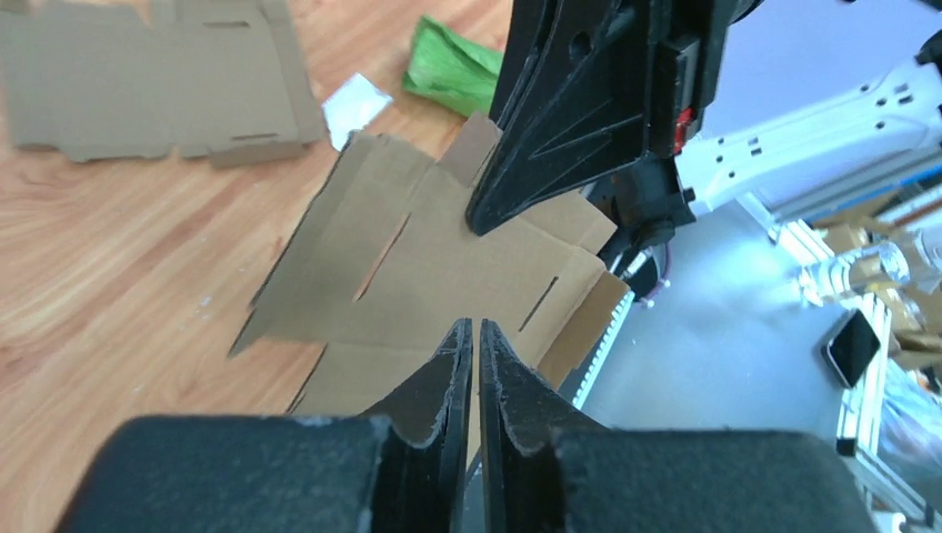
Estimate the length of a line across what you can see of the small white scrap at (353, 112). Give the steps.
True span ≈ 4.9 cm
Edges: (334, 92), (366, 126)
Span in the image = √((366 - 334)² + (126 - 92)²) = 47 px
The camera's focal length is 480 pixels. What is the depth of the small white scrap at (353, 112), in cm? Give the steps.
Distance = focal length · true span / span in the image = 480 · 4.9 / 47 = 50.0 cm
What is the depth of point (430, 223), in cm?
18.7
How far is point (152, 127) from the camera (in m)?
0.41
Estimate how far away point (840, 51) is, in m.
0.58
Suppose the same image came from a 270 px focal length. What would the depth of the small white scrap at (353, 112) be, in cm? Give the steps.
Distance = focal length · true span / span in the image = 270 · 4.9 / 47 = 28.1 cm
